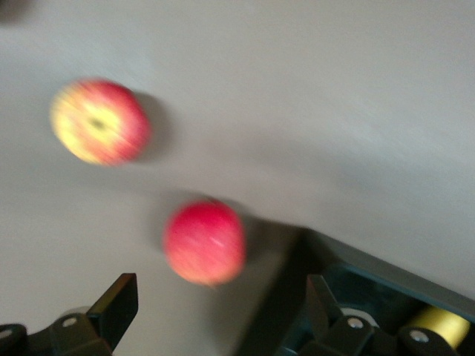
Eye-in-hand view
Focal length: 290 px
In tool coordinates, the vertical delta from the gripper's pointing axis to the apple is ten centimetres up.
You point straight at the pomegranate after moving two centimetres left and zero centimetres up.
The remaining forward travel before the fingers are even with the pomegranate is eight centimetres.
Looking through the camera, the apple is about twenty-three centimetres away.
